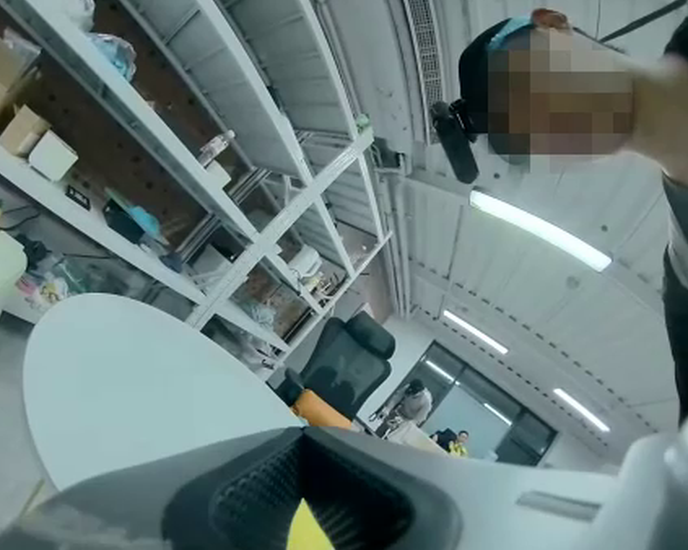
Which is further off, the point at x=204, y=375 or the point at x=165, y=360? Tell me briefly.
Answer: Farther: the point at x=204, y=375
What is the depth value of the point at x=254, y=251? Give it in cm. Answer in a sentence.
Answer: It's roughly 119.4 centimeters from the lens.
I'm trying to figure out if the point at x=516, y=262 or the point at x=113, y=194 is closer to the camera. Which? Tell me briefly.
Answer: The point at x=113, y=194.
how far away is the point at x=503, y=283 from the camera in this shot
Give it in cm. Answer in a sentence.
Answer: The depth is 300.3 centimeters.
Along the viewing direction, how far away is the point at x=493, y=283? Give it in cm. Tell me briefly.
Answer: Depth: 313.4 centimeters.
